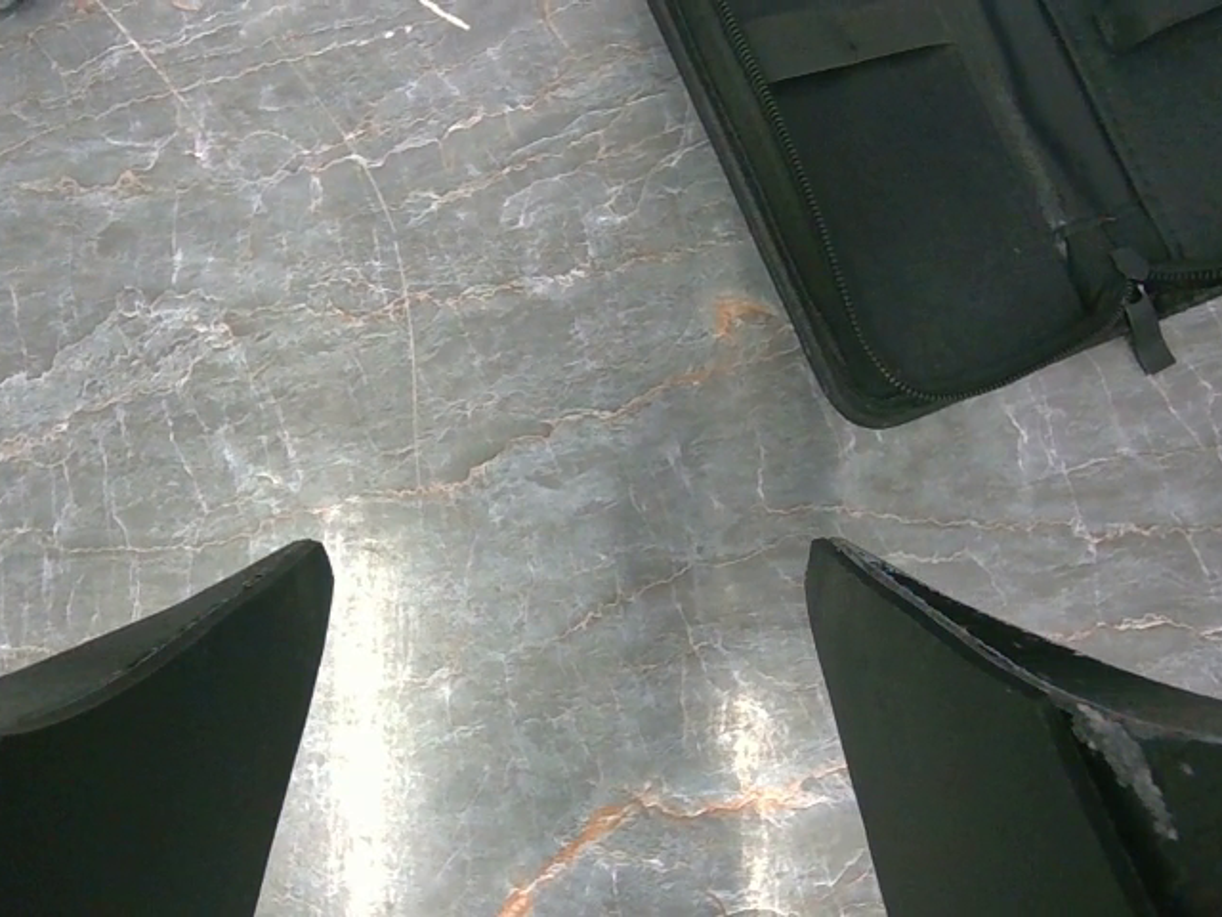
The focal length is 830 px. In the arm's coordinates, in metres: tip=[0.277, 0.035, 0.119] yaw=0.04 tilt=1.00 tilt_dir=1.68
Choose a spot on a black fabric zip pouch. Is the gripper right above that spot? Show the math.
Black fabric zip pouch: at (991, 191)
Where the gripper would land: (612, 556)
Error right in the picture ≈ 0.114 m
Error up in the picture ≈ 0.105 m
Picture right, in the arm's axes = (cos(yaw), sin(yaw)) = (cos(0.04), sin(0.04)) = (0.999, 0.040)
Picture up, in the arm's axes = (-sin(yaw), cos(yaw)) = (-0.040, 0.999)
Move = error right · picture right + error up · picture up = 0.114 · (0.999, 0.040) + 0.105 · (-0.040, 0.999) = (0.110, 0.109) m
Goal = tip + move = (0.277, 0.035) + (0.110, 0.109) = (0.387, 0.144) m
Length of the move = √(0.110² + 0.109²) = 0.155 m
Lined up (within 0.02 m)? 0.155 ≥ 0.02, so no
